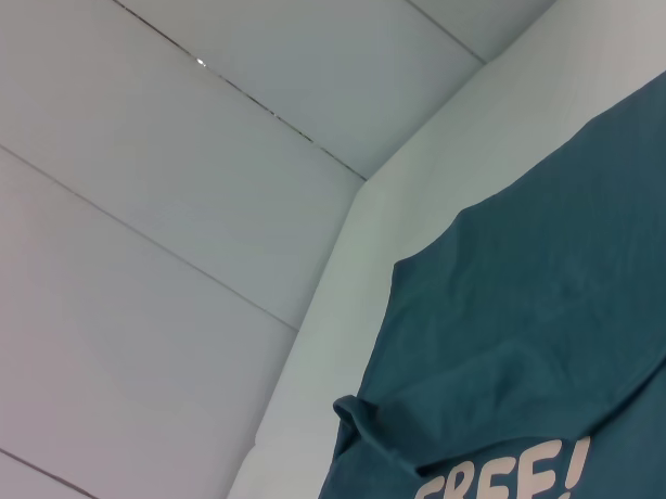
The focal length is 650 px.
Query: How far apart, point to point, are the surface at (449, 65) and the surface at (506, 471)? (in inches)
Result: It's about 31.1 in.
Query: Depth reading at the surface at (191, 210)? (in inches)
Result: It's about 45.0 in away.
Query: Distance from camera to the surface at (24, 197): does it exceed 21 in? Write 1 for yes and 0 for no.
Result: 1
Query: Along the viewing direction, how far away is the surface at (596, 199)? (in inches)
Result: I'd say 21.5 in.
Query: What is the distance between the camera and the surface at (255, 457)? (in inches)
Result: Estimated at 37.1 in.
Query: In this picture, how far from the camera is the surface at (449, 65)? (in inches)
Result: Roughly 42.9 in from the viewpoint.
